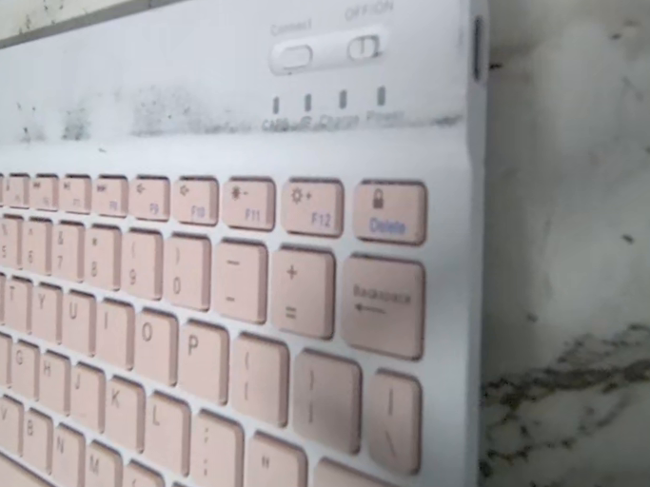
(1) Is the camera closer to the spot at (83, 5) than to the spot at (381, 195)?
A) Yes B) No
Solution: B)
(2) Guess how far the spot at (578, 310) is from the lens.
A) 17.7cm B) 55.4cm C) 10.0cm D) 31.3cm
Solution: C)
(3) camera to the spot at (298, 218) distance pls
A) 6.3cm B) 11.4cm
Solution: B)
